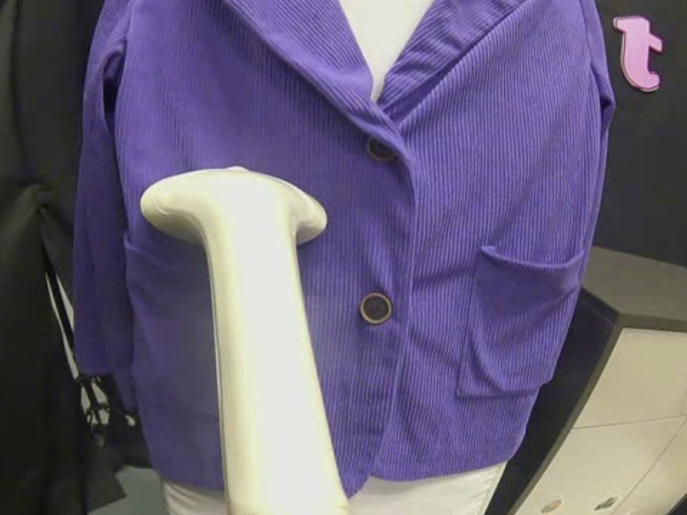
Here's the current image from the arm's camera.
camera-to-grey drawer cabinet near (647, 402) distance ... 20 in
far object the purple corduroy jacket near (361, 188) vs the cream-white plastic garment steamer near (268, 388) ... the purple corduroy jacket
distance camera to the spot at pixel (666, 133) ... 45 in
